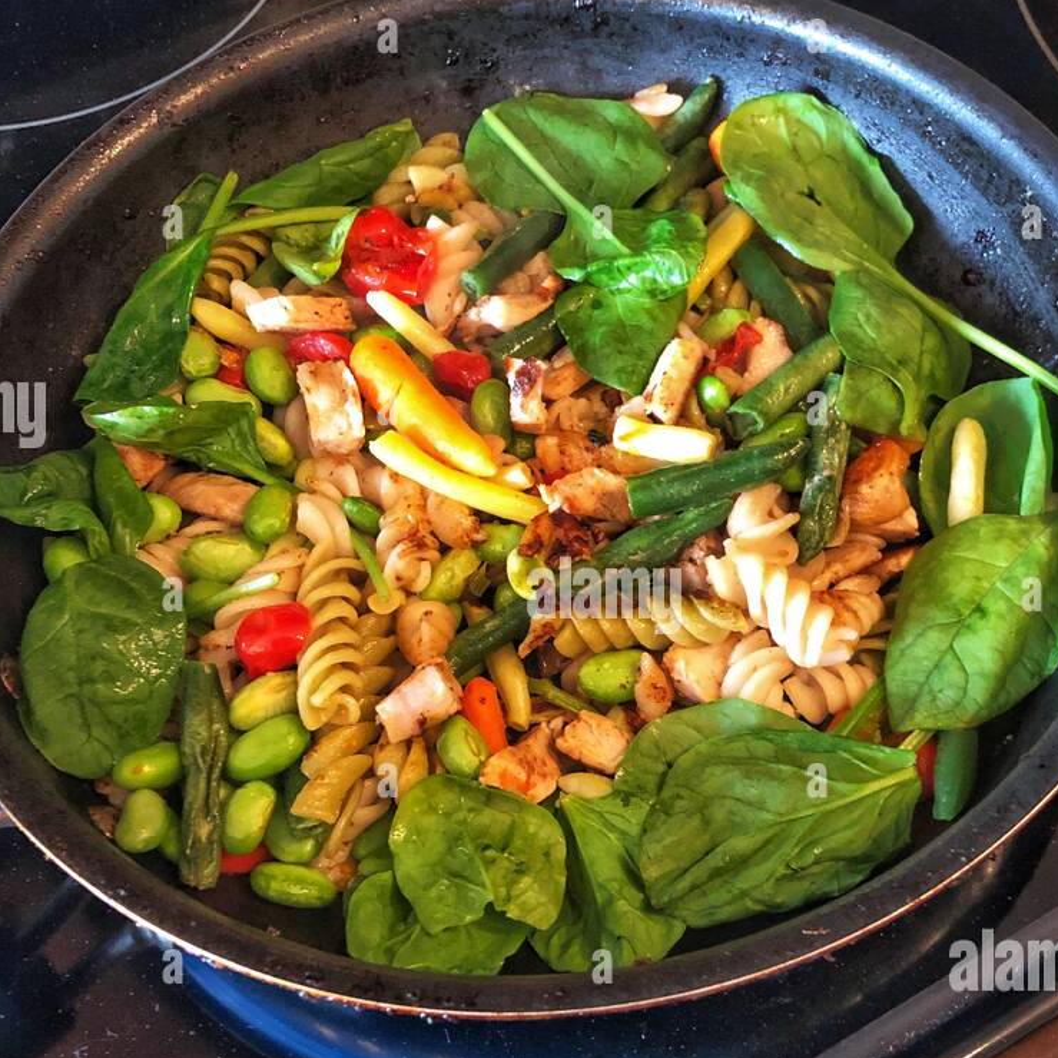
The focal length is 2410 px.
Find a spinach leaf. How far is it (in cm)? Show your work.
Location: (773, 822)
Endpoints: (640, 862), (916, 779)
Span in the image = √((916 − 640)² + (862 − 779)²) = 288 px
Physical span ≈ 6.1 cm
Depth = focal length × physical span ÷ span in the image = 2410 × 6.1 ÷ 288 = 51.0 cm
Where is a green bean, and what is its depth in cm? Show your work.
Location: (202, 775)
Endpoints: (201, 891), (202, 663)
Span in the image = √((202 − 201)² + (891 − 663)²) = 228 px
Physical span ≈ 4.9 cm
Depth = focal length × physical span ÷ span in the image = 2410 × 4.9 ÷ 228 = 51.8 cm
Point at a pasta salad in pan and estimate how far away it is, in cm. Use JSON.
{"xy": [539, 531], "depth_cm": 55.7}
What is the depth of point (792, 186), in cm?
57.7
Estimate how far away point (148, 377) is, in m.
0.56
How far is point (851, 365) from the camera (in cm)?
55.8
